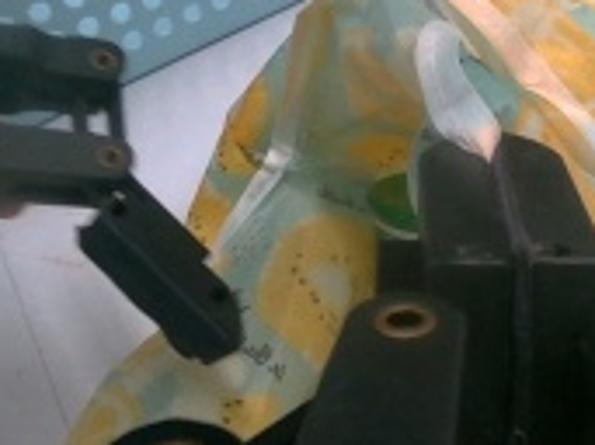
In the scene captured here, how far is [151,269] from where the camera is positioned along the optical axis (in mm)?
158

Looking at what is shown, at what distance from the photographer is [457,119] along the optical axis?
0.393 feet

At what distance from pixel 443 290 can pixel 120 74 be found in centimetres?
10.8

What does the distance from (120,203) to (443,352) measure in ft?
0.348

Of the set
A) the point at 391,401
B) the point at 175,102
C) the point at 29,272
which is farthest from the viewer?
the point at 175,102

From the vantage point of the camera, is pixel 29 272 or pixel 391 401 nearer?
pixel 391 401

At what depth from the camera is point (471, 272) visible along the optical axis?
7.9 centimetres

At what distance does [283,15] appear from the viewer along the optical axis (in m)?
0.378

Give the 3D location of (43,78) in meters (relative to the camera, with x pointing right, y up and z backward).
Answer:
(-0.050, 0.030, -0.160)

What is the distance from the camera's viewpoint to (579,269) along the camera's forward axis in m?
0.075

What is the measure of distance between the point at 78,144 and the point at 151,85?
0.211 meters

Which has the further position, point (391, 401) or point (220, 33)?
point (220, 33)

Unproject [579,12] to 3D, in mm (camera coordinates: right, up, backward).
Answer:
(126, 94, -319)

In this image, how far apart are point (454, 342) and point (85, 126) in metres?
0.121

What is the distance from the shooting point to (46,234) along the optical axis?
0.315m

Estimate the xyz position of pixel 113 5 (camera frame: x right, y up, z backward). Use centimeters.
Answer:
(-7.8, 9.4, -33.4)

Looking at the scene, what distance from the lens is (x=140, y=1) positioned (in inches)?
13.26

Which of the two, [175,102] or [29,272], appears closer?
[29,272]

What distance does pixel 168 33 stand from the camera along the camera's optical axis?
1.166ft

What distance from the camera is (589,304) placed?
0.249 feet

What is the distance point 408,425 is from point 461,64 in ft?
0.312

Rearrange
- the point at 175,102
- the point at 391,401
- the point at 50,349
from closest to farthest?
1. the point at 391,401
2. the point at 50,349
3. the point at 175,102

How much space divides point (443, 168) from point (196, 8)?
0.907 ft
